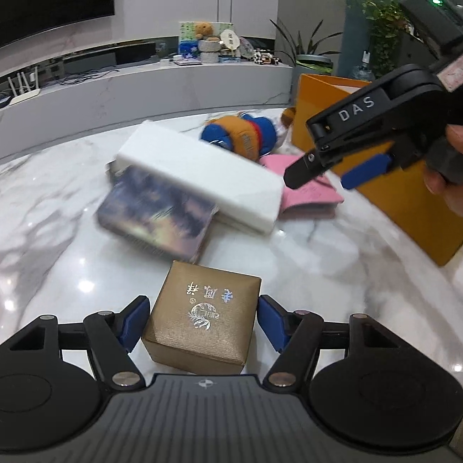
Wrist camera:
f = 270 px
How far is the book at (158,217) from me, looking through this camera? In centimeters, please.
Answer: 20.6 centimeters.
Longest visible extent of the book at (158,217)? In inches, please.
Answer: around 3.4 inches
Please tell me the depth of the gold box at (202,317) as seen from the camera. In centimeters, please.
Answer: About 12.7 centimeters from the camera.
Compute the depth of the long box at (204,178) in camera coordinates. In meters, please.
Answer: Looks like 0.224 meters.
